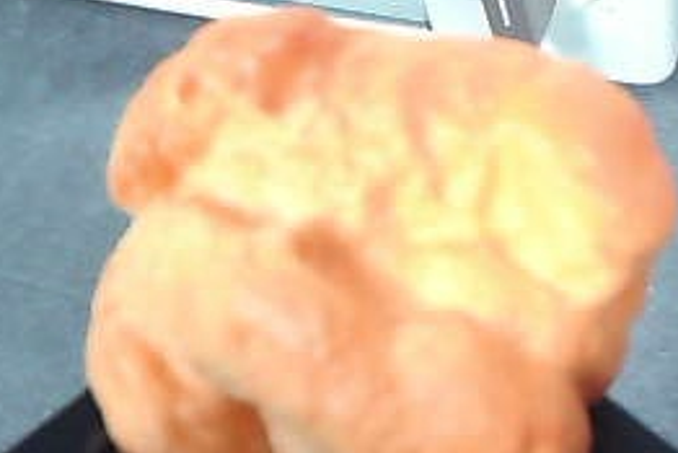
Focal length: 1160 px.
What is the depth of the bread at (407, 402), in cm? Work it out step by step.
True size ~ 4.1 cm
Opposite edges: (87, 364), (591, 425)
Apparent size = sqrt((591 - 87)**2 + (425 - 364)**2) = 508 px
Depth = focal length * true size / apparent size = 1160 * 4.1 / 508 = 9.4 cm
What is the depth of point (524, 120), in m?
0.095
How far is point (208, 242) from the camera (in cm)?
9.2
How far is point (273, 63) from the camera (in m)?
0.099
